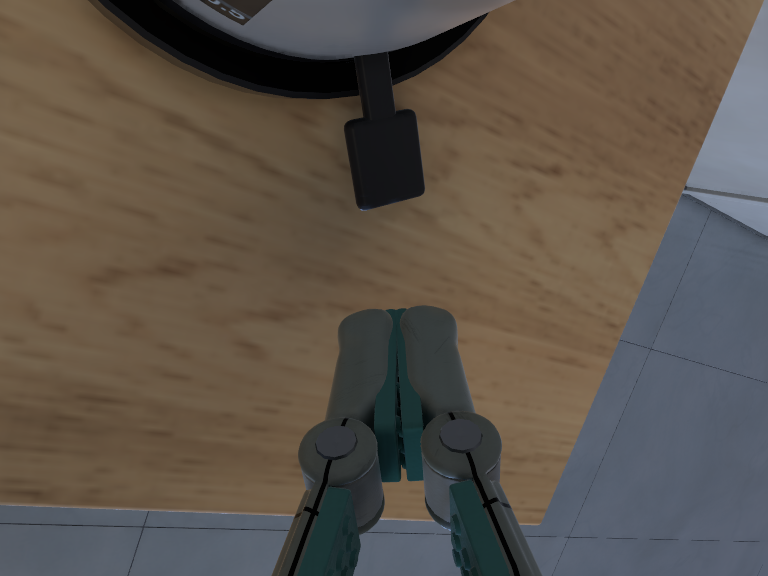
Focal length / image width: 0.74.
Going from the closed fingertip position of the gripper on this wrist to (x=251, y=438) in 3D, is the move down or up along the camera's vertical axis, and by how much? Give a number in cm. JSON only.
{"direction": "down", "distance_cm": 4.8}

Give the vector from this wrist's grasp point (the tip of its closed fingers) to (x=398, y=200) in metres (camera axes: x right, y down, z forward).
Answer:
(0.002, -0.046, 0.078)

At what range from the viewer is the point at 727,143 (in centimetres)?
94.5

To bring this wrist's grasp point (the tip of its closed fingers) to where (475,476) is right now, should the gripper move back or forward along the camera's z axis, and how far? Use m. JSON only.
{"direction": "back", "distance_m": 0.033}

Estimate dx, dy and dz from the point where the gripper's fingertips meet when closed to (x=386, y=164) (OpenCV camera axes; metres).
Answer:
(-0.002, -0.057, 0.072)

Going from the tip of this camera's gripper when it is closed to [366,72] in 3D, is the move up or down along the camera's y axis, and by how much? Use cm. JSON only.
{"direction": "up", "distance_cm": 8.4}

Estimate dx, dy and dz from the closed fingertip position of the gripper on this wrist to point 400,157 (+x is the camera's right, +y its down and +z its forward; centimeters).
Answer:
(0.2, -6.0, 7.3)

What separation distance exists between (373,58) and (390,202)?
0.151ft

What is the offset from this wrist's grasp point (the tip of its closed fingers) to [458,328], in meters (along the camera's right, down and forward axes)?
(0.033, 0.003, 0.157)

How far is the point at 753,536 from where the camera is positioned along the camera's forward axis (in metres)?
2.20

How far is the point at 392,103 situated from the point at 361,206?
35 millimetres

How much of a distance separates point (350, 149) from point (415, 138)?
2.3cm

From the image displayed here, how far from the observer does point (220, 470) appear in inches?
9.54

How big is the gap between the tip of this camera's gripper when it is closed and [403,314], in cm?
1.1

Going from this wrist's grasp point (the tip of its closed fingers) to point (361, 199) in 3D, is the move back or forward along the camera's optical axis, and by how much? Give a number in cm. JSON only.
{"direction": "forward", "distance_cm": 7.2}

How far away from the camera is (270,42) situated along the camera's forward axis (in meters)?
0.16

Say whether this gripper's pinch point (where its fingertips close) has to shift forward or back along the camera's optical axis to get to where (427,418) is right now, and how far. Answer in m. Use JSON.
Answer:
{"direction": "back", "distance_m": 0.018}

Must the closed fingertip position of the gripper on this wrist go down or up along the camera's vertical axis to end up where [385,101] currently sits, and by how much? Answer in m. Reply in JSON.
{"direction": "up", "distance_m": 0.076}

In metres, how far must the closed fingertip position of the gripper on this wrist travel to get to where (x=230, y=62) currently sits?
0.12

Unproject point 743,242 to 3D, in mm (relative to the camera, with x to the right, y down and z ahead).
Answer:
(1036, -131, 1658)
